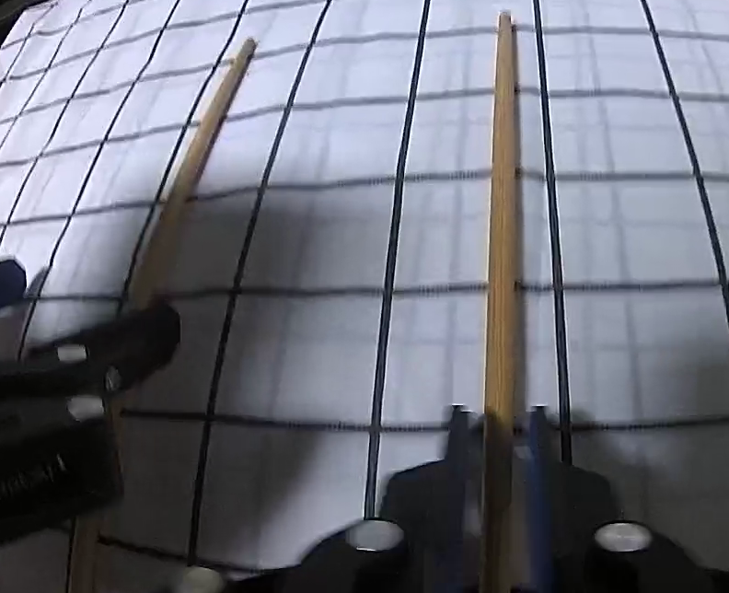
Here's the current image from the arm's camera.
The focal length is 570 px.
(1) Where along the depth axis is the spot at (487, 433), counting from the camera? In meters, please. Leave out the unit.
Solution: 0.129
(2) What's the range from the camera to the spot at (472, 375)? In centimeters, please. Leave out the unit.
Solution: 14.0
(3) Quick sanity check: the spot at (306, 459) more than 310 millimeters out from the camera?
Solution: no
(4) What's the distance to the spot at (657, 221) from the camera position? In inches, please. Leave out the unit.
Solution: 5.8
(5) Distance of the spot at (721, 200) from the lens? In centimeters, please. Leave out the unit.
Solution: 14.5
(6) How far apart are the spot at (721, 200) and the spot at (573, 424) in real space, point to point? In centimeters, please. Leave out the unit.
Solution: 8.6
